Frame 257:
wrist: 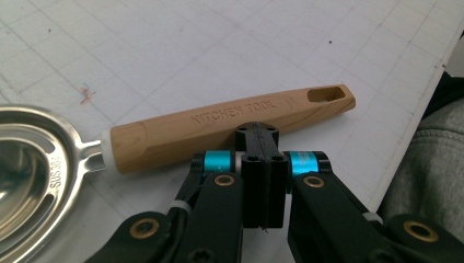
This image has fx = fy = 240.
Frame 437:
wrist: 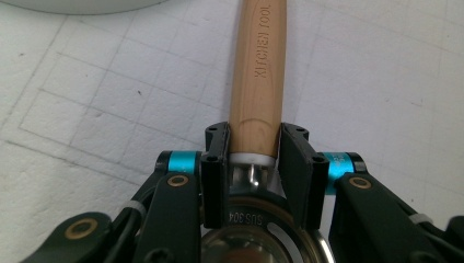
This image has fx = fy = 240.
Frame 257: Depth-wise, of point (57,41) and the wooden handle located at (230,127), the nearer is the wooden handle located at (230,127).
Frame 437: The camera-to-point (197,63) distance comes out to 12.0 cm.
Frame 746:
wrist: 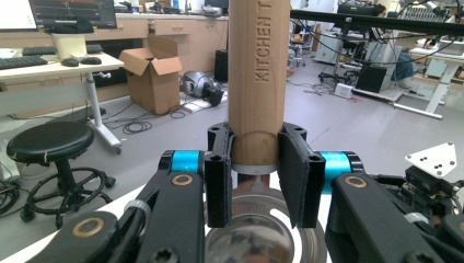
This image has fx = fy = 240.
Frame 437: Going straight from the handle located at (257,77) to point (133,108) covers 6.2 cm.
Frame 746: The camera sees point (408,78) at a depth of 399.3 cm.
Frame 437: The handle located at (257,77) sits 8.9 cm from the camera.
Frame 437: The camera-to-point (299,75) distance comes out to 12.4 cm.
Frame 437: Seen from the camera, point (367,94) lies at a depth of 12.5 cm.
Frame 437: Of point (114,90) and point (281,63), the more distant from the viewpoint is point (114,90).
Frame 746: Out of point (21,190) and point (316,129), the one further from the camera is point (316,129).
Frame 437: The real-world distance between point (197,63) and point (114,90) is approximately 4.2 cm.
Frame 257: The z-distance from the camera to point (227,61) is 14.2 cm.
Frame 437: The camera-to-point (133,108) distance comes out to 11.2 cm.
